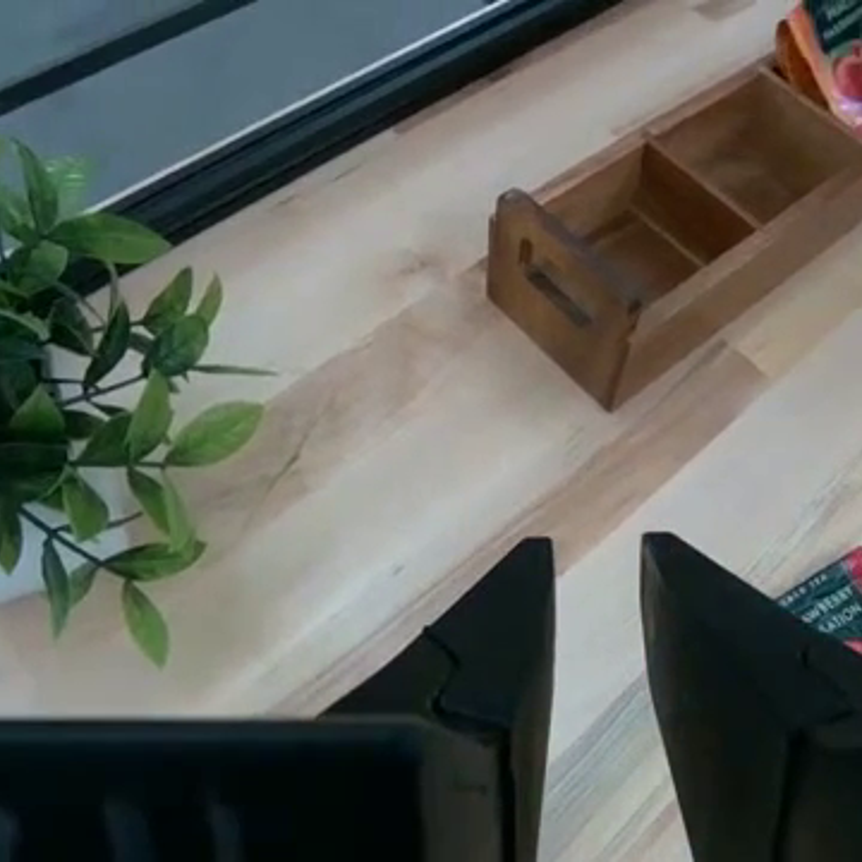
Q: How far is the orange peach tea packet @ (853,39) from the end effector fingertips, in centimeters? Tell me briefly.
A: 34.1 cm.
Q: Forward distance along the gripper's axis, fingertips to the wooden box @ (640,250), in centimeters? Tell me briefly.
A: 26.2 cm or so.
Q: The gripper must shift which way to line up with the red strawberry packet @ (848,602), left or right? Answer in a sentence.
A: It's right for the red strawberry packet @ (848,602).
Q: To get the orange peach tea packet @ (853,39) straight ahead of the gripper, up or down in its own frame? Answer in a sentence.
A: It's up.
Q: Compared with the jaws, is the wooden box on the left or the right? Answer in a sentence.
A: Pretty sure it's right.
